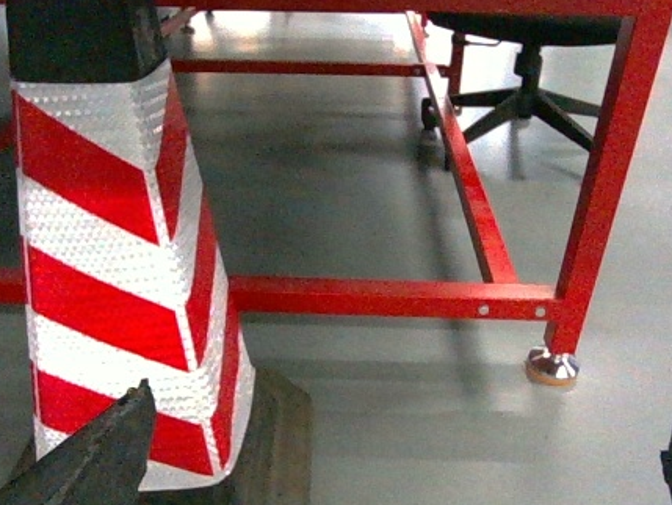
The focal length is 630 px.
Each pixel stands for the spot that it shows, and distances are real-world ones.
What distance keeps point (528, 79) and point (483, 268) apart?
895 millimetres

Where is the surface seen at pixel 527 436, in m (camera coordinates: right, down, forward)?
(0.262, 0.254, 0.857)

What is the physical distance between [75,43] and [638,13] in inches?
22.37

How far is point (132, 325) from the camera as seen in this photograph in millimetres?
569

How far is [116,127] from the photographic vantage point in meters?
0.499

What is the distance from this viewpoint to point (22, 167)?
1.665ft

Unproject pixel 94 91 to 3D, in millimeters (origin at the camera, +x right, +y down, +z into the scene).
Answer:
(-187, -124, 489)

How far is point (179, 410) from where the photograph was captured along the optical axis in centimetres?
60.7

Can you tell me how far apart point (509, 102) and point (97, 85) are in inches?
55.48

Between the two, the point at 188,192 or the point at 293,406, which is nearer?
the point at 188,192

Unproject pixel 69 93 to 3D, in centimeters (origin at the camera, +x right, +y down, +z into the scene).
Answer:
(-20.6, -12.3, 48.9)

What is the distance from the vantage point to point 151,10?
1.679 feet

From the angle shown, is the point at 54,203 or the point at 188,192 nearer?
the point at 54,203

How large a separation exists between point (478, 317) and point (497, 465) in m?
0.201

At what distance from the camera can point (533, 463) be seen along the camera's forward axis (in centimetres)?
81.6

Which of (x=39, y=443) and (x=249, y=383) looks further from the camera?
(x=249, y=383)

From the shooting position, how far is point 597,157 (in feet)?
2.548

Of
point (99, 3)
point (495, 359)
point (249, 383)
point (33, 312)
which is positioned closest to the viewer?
point (99, 3)

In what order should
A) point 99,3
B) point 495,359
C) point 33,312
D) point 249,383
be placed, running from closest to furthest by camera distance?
1. point 99,3
2. point 33,312
3. point 249,383
4. point 495,359

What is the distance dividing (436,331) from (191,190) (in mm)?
579

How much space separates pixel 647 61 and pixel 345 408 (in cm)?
58.3

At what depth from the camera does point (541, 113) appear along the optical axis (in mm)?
1734

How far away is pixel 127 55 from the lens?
1.588 ft
